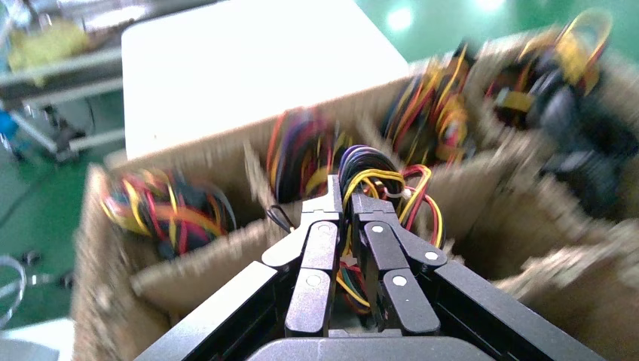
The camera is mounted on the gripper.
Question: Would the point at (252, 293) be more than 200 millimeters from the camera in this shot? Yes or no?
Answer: no

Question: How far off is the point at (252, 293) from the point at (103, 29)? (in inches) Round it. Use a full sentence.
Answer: The segment joining the point at (103, 29) and the point at (252, 293) has a length of 68 inches.

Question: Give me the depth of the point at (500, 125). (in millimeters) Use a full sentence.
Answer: From where the picture was taken, the point at (500, 125) is about 251 millimeters away.

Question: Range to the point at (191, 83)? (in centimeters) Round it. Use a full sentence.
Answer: Looking through the camera, the point at (191, 83) is about 62 centimeters away.

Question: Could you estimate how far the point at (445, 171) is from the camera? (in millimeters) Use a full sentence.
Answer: From the viewpoint of this photo, the point at (445, 171) is 223 millimeters away.

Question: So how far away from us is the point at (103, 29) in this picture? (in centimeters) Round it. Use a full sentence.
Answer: The depth of the point at (103, 29) is 137 centimeters.

